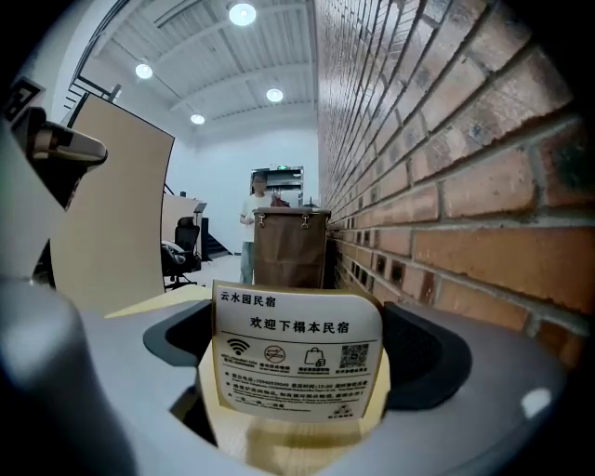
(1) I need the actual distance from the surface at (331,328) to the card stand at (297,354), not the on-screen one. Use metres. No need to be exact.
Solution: 0.03 m
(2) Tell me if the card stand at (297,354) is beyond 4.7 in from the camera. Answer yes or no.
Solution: no
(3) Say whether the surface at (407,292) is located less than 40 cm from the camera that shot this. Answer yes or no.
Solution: yes
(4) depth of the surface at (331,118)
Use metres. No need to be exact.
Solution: 1.02 m
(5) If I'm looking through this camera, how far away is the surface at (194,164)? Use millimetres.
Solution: 4621 mm
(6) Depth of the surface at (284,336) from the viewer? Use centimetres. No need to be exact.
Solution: 7 cm
